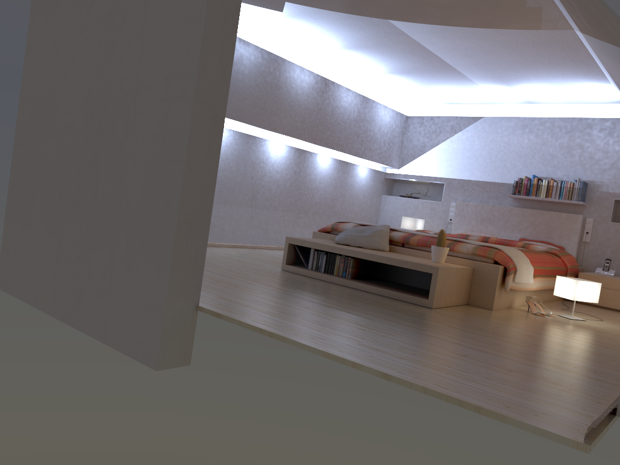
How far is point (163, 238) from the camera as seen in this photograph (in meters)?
2.71

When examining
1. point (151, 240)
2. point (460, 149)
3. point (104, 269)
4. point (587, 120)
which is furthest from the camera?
point (460, 149)

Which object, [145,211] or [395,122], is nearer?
[145,211]

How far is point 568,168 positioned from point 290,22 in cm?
395

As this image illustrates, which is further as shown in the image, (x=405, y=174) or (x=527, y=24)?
(x=405, y=174)

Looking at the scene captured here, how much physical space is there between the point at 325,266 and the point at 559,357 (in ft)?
7.03

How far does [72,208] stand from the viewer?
10.8 ft

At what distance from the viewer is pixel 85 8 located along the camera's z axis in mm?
3349

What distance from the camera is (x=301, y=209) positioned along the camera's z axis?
23.0 ft

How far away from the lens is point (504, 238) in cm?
714

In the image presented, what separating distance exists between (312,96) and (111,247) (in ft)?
13.3

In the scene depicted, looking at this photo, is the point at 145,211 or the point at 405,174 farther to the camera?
the point at 405,174

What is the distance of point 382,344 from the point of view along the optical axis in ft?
8.41

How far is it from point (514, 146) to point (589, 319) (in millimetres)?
3266

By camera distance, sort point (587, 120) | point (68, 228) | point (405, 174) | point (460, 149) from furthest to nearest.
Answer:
1. point (405, 174)
2. point (460, 149)
3. point (587, 120)
4. point (68, 228)

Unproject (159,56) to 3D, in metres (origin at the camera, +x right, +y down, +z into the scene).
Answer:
(-0.79, -0.93, 2.82)

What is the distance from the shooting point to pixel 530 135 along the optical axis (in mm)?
7099

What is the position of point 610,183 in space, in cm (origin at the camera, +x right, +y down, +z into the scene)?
(362, -60, 649)

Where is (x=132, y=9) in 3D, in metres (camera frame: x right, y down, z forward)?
(-0.99, -1.25, 3.01)

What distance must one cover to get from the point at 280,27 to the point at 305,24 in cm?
34

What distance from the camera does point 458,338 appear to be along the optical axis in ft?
9.74

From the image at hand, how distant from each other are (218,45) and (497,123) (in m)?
5.62

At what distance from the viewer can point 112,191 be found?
303cm
